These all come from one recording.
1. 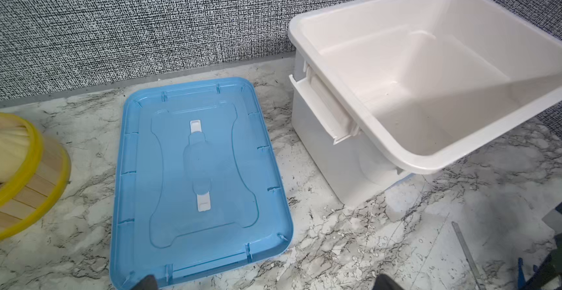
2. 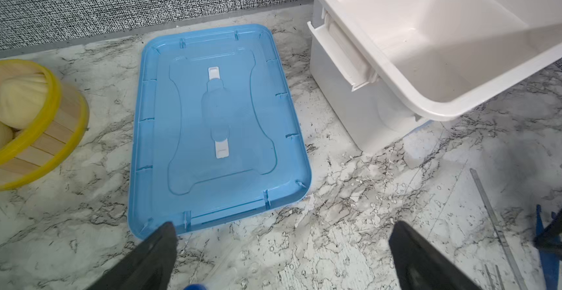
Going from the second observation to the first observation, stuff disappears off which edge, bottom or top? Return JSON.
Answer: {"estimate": "bottom"}
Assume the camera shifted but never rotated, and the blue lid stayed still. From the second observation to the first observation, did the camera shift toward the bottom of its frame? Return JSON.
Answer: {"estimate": "no"}
